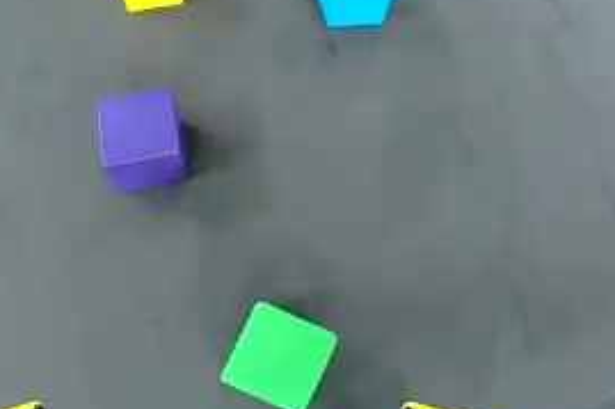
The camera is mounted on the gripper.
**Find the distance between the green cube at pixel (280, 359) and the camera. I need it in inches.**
Roughly 6.1 inches.

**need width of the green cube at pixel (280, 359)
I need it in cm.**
About 2.9 centimetres.

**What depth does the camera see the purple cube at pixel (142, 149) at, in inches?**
I'd say 6.9 inches.

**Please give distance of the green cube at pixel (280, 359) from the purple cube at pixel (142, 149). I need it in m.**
Estimated: 0.091 metres.

